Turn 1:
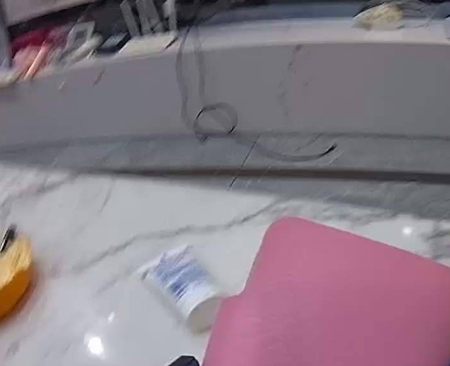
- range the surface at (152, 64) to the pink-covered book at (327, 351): 148cm.
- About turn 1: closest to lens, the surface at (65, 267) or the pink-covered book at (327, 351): The pink-covered book at (327, 351).
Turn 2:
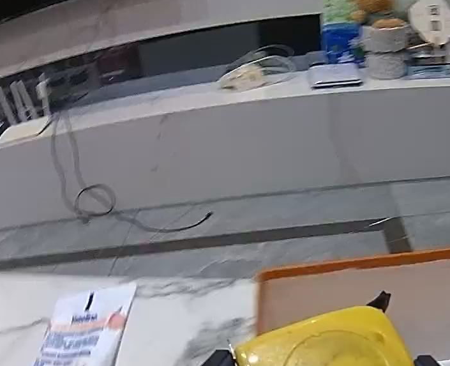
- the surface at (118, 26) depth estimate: 149cm.
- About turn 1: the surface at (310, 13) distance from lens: 152cm.
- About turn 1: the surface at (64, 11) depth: 179cm.
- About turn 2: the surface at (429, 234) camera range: 111cm.
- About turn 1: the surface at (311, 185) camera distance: 125cm.
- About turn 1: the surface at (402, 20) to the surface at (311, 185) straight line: 60cm.
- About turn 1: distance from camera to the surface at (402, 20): 134cm.
